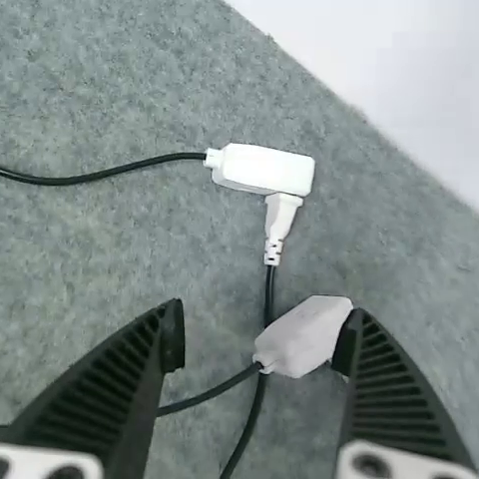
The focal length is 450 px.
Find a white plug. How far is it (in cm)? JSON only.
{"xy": [297, 343], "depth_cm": 21.0}
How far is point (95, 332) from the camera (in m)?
0.215
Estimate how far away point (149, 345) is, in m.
0.108
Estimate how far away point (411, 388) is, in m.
0.093
